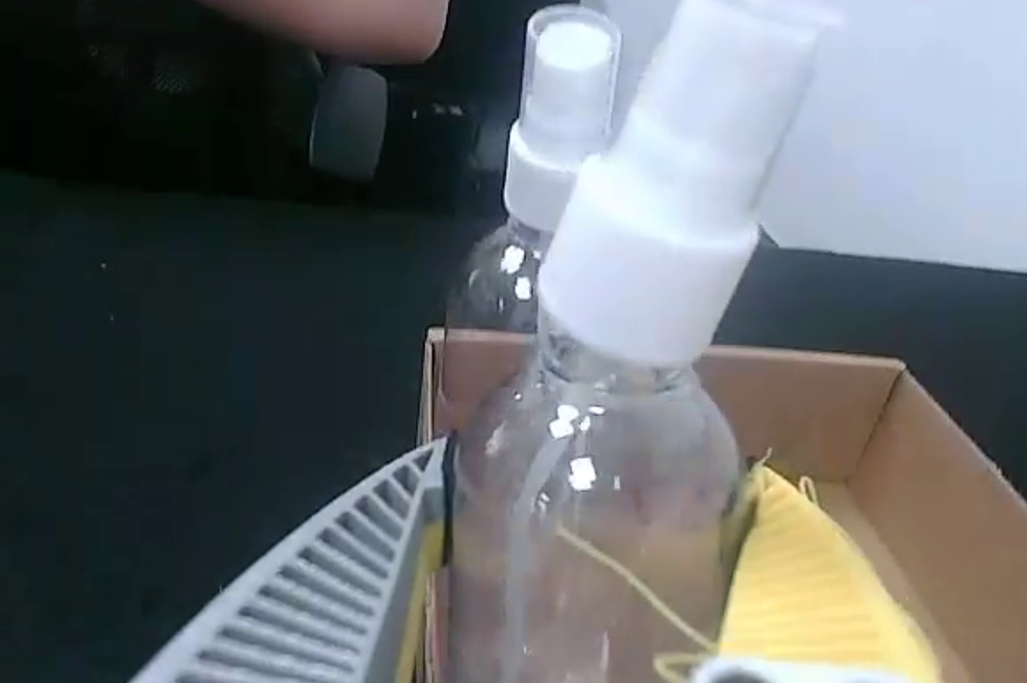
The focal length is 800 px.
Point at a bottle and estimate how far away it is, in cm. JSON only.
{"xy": [560, 130], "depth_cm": 14.5}
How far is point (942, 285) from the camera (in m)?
0.48
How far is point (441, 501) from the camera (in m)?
0.12
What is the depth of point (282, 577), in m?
0.09
